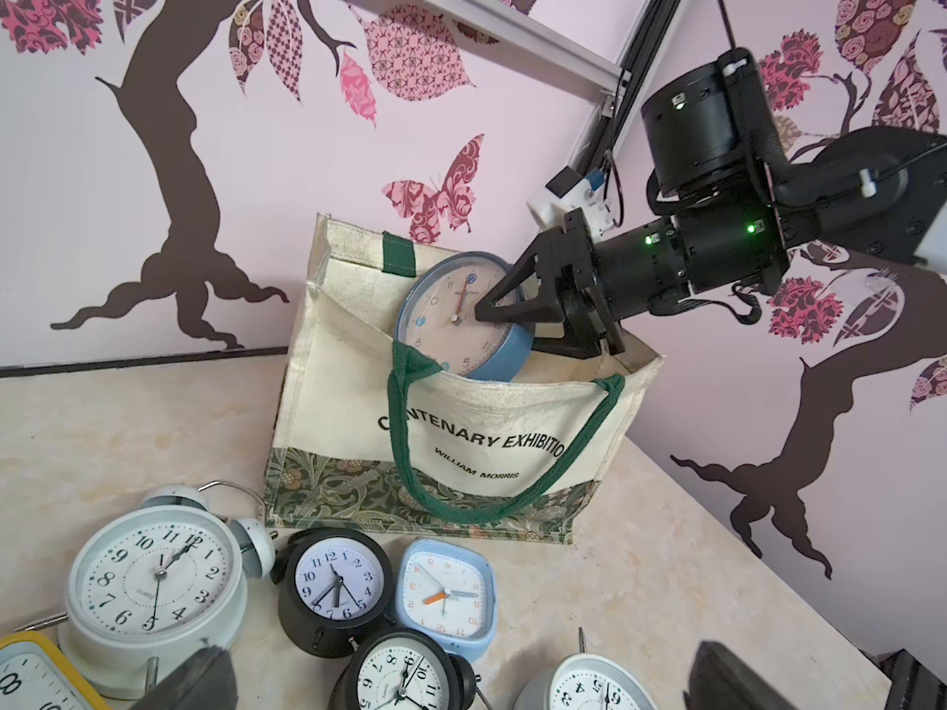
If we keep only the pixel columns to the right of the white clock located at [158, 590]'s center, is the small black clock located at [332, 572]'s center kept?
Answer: yes
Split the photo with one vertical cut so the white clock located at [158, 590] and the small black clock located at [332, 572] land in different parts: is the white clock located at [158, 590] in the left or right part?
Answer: left
